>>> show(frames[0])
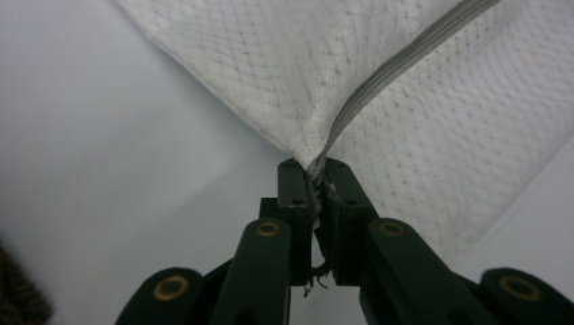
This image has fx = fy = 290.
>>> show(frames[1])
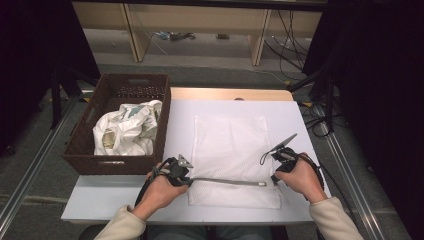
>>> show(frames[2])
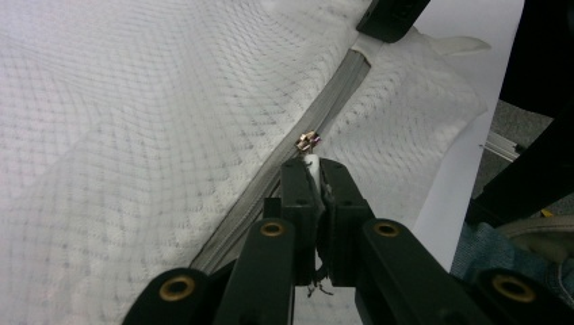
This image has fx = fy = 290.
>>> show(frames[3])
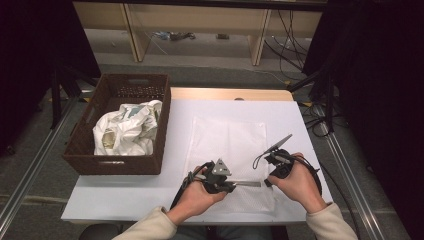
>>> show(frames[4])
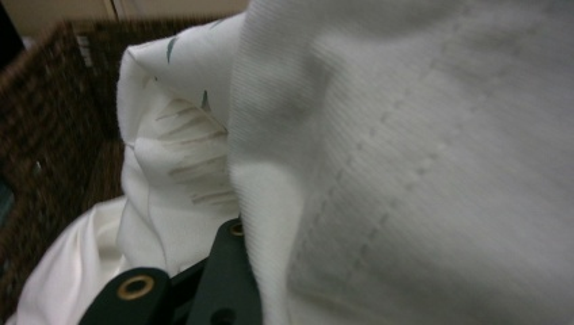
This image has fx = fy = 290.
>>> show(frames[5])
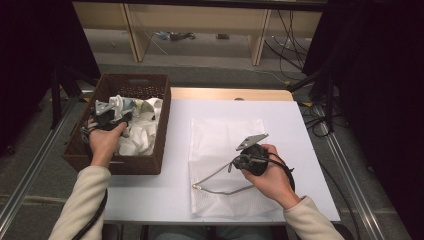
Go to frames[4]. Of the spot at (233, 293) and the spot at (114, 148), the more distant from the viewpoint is the spot at (114, 148).
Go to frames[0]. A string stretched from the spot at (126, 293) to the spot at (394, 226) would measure eleven centimetres.
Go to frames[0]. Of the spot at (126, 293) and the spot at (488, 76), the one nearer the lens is the spot at (126, 293).
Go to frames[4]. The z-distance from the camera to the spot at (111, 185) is twenty-six centimetres.
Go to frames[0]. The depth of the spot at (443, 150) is fifteen centimetres.
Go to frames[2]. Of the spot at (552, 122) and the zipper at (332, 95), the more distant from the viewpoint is the spot at (552, 122).
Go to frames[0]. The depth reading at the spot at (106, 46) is fifteen centimetres.
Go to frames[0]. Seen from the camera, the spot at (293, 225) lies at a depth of eight centimetres.
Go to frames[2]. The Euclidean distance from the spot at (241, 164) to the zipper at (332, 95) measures seven centimetres.
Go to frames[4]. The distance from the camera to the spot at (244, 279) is seven centimetres.
